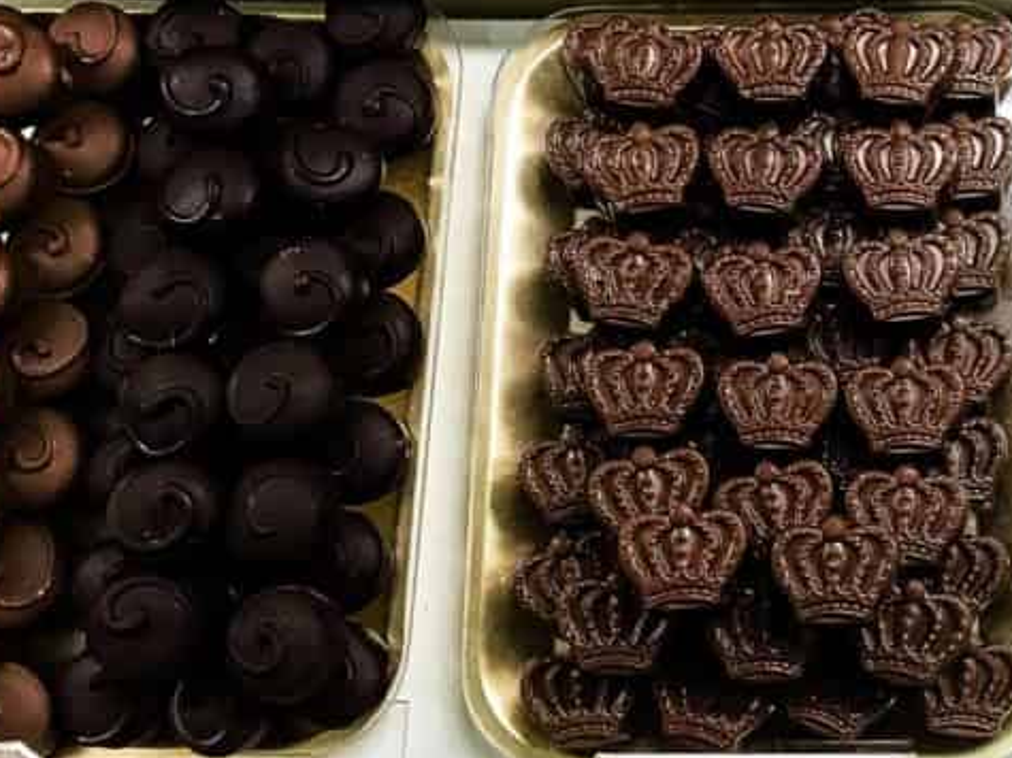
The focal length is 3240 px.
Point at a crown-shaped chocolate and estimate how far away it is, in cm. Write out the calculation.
Position in the image: (682, 556)
Edges: (621, 567), (746, 546)
Size in pixels = √((746 − 621)² + (567 − 546)²) = 127 px
True size ≈ 3.2 cm
Depth = focal length × true size / size in pixels = 3240 × 3.2 / 127 = 81.6 cm
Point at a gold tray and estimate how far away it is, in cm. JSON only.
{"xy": [533, 418], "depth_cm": 89.3}
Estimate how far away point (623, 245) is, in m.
0.88
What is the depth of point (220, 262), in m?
0.87
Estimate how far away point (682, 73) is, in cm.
89.3
